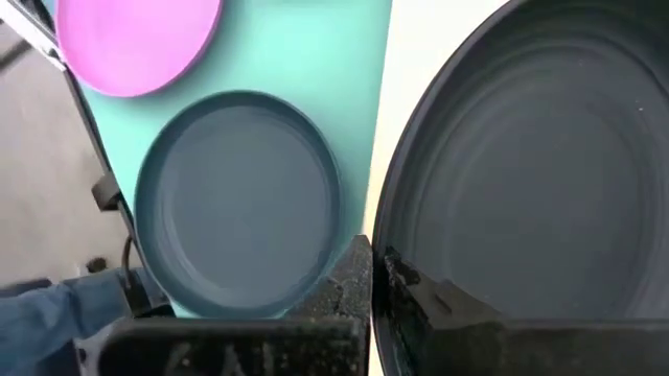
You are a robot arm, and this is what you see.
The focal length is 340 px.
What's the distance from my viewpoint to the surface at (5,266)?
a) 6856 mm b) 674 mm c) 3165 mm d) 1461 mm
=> d)
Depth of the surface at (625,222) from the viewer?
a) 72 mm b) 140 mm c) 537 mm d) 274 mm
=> b)
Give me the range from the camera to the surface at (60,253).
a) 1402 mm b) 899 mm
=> a)
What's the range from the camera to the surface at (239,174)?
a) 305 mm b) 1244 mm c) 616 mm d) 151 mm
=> a)
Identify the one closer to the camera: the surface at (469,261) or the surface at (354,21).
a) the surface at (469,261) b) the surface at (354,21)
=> a)
